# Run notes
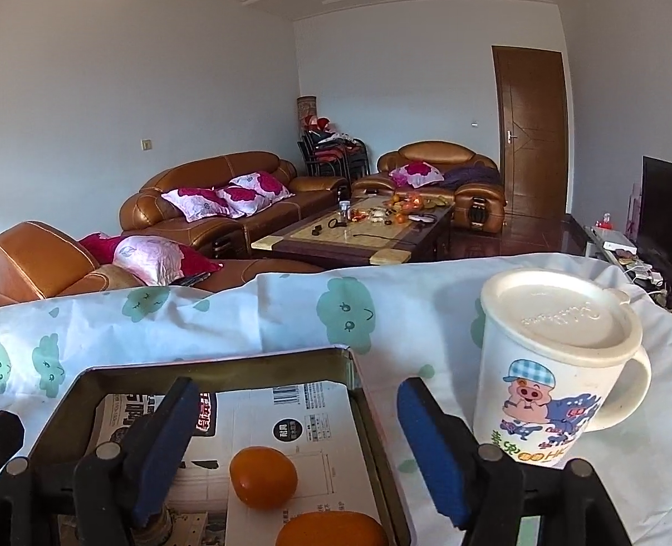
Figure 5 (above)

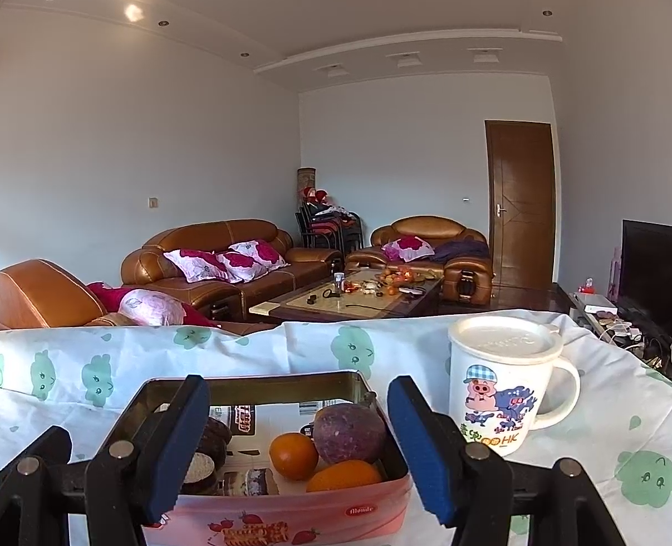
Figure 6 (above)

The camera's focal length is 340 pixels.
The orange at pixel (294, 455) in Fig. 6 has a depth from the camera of 0.21 m.
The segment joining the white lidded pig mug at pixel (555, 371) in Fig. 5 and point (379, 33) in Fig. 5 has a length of 4.63 m.
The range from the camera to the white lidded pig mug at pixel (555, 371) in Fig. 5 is 0.12 m.
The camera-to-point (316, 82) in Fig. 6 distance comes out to 4.24 m.
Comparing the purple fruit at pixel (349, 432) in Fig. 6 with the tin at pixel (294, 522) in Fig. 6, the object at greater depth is the purple fruit.
